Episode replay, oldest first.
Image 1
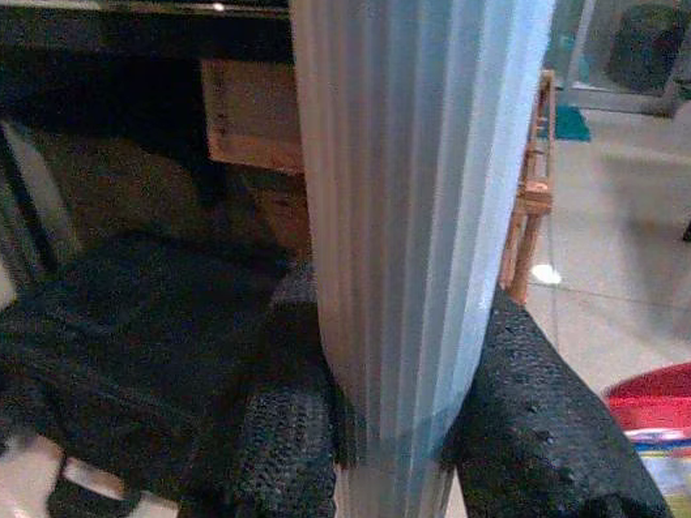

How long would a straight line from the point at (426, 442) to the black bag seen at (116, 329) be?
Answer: 88cm
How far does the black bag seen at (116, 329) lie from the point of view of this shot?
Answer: 86cm
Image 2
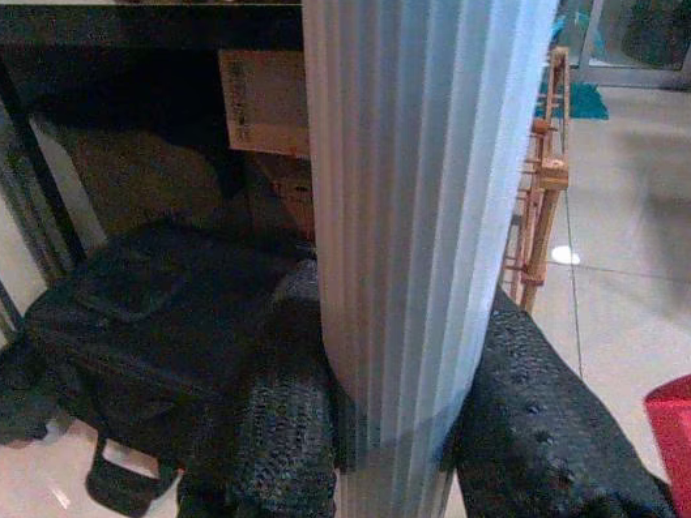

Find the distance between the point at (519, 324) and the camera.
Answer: 8cm
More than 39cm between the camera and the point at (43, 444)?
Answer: Yep
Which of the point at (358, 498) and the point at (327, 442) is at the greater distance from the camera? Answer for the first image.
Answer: The point at (358, 498)
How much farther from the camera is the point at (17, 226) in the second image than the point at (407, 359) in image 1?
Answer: 103cm
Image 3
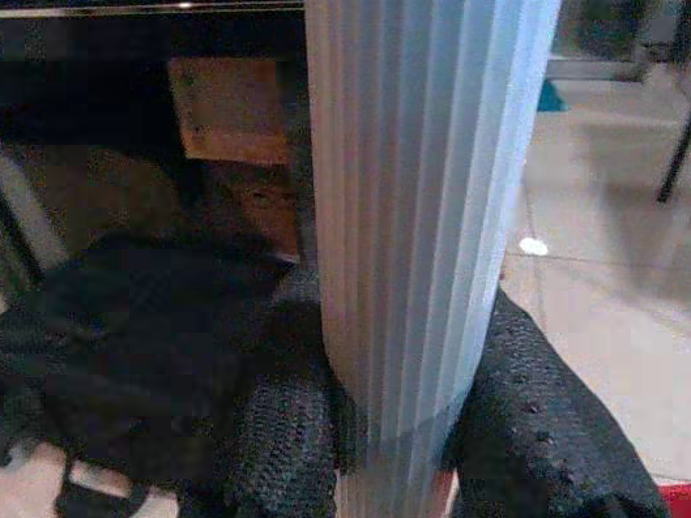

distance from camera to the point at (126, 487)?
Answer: 89cm
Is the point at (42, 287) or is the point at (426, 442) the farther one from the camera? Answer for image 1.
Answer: The point at (42, 287)
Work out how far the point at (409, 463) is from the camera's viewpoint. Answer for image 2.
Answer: 7cm
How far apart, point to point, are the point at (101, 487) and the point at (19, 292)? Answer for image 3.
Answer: 50cm
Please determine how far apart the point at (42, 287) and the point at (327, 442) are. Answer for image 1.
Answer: 101cm
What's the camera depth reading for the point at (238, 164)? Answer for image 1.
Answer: 91cm
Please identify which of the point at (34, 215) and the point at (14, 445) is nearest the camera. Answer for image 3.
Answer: The point at (14, 445)
